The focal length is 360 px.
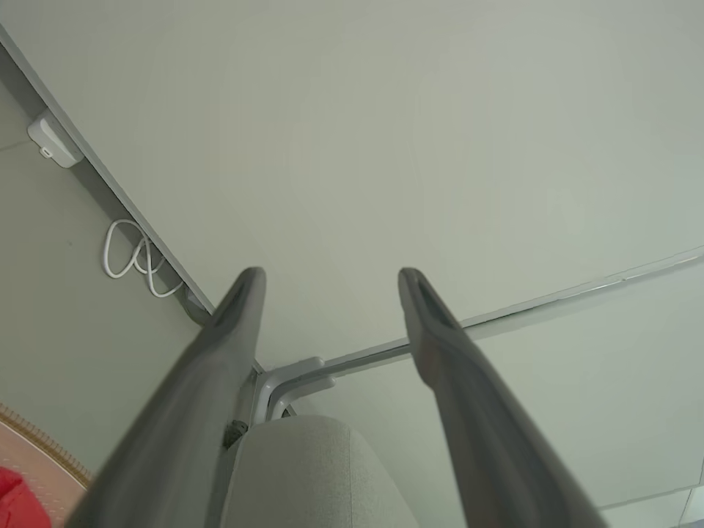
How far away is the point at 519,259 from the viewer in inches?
31.20

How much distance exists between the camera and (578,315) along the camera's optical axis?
34.33 inches

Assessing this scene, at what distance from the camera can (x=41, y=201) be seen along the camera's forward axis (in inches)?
23.26

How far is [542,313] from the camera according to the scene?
87.2cm

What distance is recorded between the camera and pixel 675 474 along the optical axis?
51.03 inches

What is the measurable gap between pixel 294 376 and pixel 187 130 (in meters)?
0.662

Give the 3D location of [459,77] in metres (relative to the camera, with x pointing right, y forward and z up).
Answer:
(0.180, 0.589, 0.313)

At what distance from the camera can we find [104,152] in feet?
2.092

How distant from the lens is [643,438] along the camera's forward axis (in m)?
1.156

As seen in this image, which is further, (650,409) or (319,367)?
(650,409)

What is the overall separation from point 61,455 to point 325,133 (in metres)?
0.573

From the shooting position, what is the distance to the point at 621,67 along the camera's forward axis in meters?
0.582

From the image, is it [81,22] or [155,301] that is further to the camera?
[155,301]

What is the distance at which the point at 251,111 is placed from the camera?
0.610 m

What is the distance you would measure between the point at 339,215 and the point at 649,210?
0.640 meters

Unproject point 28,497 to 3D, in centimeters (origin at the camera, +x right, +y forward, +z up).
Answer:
(-34.4, 36.1, -25.0)

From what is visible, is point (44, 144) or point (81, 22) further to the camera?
point (44, 144)

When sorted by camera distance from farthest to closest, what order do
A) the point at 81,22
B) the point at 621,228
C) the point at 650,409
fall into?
the point at 650,409
the point at 621,228
the point at 81,22

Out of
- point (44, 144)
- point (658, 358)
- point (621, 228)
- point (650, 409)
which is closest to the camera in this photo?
point (44, 144)

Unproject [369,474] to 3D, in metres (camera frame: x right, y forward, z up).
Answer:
(0.033, 0.661, -0.384)

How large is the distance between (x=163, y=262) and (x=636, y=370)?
126.9cm

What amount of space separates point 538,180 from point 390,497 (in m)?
0.673

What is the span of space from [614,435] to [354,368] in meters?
0.891
